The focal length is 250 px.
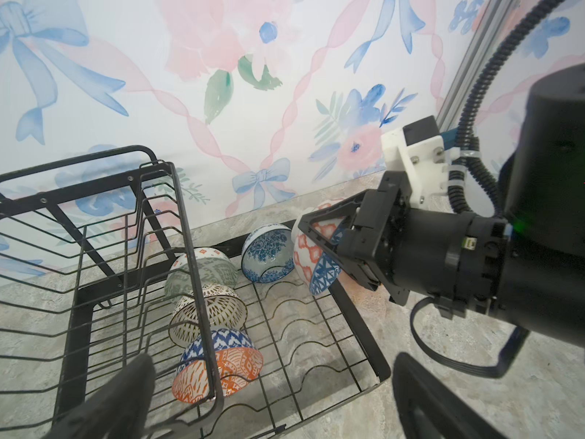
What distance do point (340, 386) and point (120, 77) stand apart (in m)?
0.54

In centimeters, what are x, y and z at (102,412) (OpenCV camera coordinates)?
(-5.1, 4.9, 6.1)

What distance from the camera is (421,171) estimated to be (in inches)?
8.65

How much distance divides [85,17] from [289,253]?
1.432ft

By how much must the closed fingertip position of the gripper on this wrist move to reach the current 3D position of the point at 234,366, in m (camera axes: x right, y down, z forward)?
(-0.067, 0.122, 0.211)

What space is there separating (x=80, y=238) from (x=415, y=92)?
0.72m

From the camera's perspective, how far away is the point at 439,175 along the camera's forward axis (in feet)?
0.71

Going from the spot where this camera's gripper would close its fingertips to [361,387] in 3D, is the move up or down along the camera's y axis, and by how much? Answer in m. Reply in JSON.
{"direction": "down", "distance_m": 0.182}

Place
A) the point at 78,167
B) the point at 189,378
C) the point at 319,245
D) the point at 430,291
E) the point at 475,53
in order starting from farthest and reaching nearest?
1. the point at 475,53
2. the point at 78,167
3. the point at 189,378
4. the point at 319,245
5. the point at 430,291

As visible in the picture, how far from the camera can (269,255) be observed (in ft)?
1.59

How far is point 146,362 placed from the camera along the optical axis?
0.272ft

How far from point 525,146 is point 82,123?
0.50m

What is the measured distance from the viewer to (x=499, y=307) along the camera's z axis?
147 mm

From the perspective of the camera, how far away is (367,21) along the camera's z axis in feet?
1.51

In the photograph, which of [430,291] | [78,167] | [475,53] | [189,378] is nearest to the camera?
[430,291]

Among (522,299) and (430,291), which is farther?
(430,291)

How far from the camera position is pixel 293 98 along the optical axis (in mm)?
490

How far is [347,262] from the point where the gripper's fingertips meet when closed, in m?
0.10

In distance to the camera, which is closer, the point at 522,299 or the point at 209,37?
the point at 522,299

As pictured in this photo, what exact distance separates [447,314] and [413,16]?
54.2cm

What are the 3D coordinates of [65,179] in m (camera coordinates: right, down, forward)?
(-0.392, -0.064, 0.396)

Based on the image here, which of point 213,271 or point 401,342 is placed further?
point 401,342

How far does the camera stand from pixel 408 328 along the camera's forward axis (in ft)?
1.42

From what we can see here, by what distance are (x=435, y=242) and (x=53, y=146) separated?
0.52 m

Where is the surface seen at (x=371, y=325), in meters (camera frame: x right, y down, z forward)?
(0.135, 0.172, 0.431)

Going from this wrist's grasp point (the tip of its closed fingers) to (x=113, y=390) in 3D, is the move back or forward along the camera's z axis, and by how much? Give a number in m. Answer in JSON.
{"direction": "back", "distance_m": 0.025}

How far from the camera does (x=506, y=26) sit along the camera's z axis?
548mm
